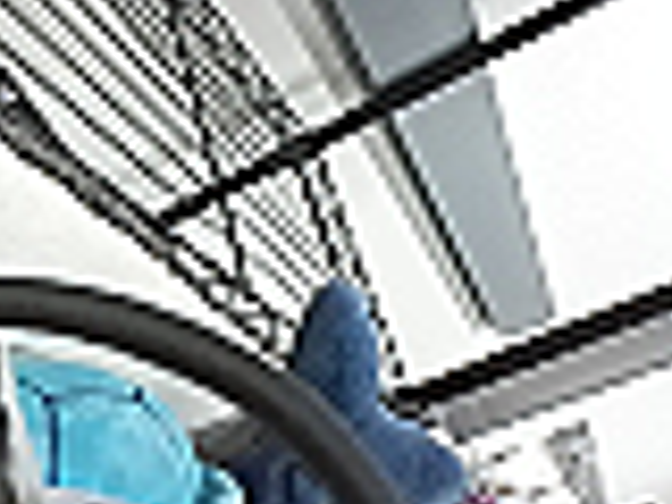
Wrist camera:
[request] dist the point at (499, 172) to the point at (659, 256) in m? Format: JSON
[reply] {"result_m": 0.61}
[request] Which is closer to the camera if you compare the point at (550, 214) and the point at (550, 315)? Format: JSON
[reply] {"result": "point at (550, 214)"}
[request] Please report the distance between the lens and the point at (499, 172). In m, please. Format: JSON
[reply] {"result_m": 1.05}
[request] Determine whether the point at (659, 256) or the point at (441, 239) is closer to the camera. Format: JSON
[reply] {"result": "point at (441, 239)"}
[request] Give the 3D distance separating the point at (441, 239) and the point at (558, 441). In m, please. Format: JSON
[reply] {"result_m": 1.58}
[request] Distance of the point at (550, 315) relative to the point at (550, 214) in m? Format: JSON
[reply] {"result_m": 0.34}
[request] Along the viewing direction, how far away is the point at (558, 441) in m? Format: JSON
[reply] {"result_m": 2.53}
